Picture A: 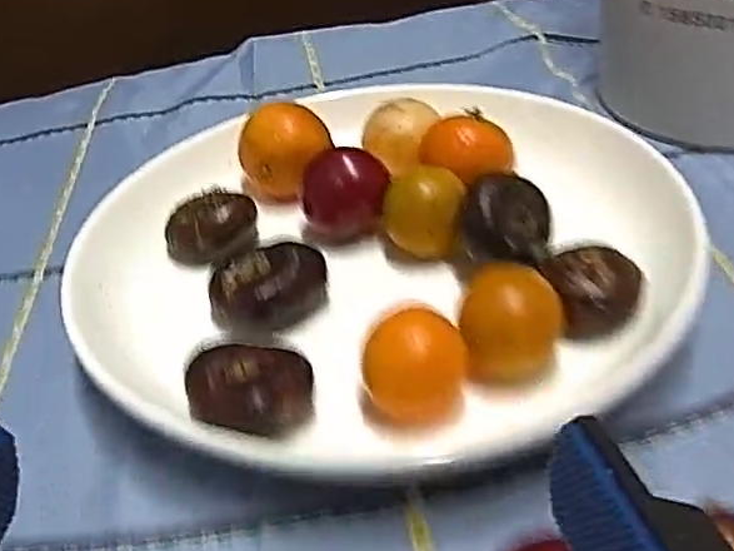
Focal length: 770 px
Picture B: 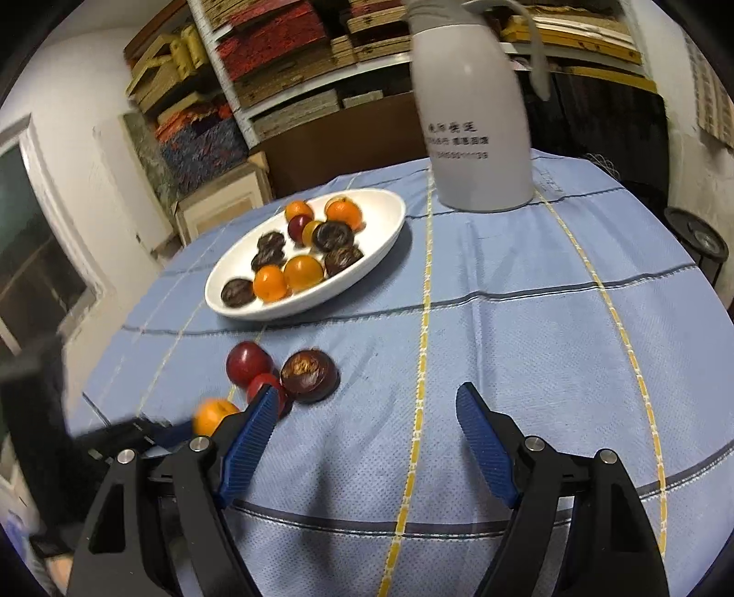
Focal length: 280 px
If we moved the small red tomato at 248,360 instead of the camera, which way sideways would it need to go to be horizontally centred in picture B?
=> Right.
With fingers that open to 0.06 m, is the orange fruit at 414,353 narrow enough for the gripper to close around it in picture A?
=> Yes.
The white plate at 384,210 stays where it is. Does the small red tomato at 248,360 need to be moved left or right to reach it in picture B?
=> Right.
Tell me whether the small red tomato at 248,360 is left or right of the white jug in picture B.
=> Left.
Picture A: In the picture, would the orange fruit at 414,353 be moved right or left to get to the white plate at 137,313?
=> Left.
